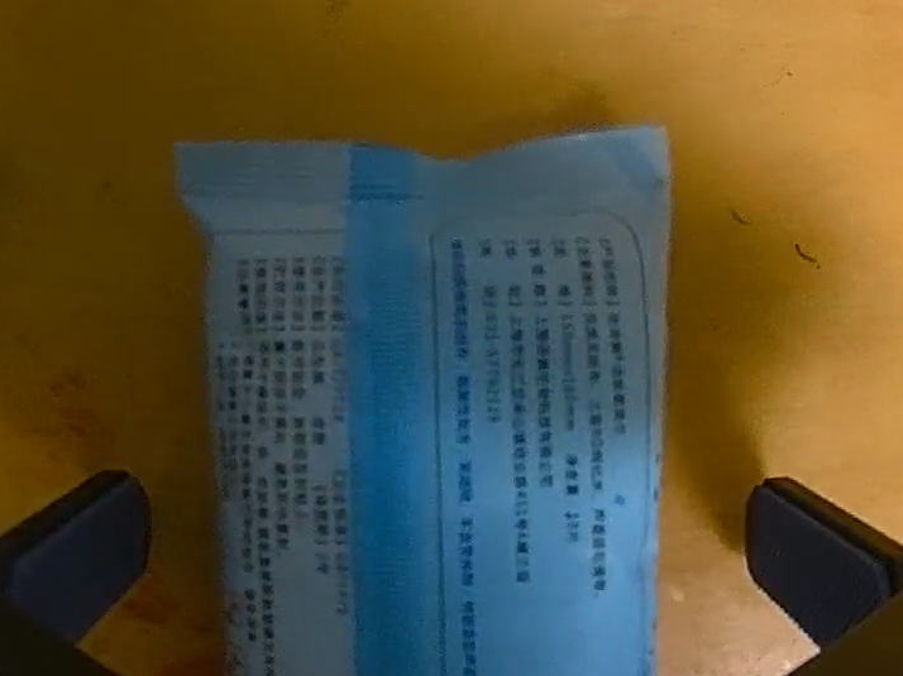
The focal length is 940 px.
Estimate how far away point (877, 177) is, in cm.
15.7
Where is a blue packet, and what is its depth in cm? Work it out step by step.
Pixel: (439, 348)
Edge pixels: (215, 462), (661, 445)
Size in the image = √((661 - 215)² + (462 - 445)²) = 446 px
Actual size ≈ 6.5 cm
Distance = focal length · actual size / size in the image = 940 · 6.5 / 446 = 13.7 cm
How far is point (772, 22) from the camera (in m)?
0.16
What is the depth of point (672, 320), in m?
0.15
